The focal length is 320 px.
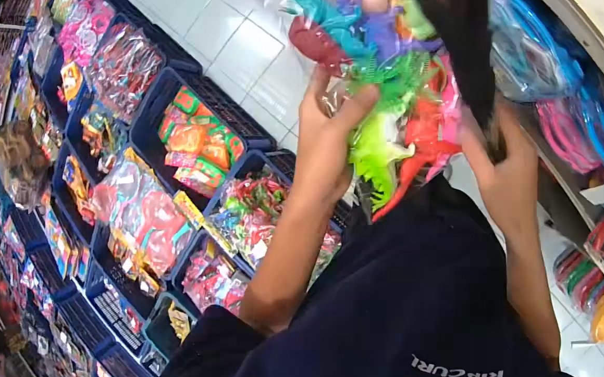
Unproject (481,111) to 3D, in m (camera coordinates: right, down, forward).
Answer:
(0.146, -0.068, 0.233)

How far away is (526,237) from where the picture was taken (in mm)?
251

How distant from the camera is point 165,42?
142.4 cm

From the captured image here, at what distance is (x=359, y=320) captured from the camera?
28.6 cm

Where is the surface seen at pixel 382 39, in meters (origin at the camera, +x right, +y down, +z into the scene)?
(0.066, -0.133, 0.256)

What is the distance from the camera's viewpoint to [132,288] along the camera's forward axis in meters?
1.749

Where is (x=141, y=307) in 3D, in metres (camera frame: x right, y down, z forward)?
(-1.055, 0.714, 1.762)

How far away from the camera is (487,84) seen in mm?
224

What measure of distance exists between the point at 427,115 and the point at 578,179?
0.572 meters

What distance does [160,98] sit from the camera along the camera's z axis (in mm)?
1387

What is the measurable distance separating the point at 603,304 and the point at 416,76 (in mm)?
984

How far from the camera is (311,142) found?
0.271 meters

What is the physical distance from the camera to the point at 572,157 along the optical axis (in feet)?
1.650

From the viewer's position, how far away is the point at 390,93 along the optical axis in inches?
10.66
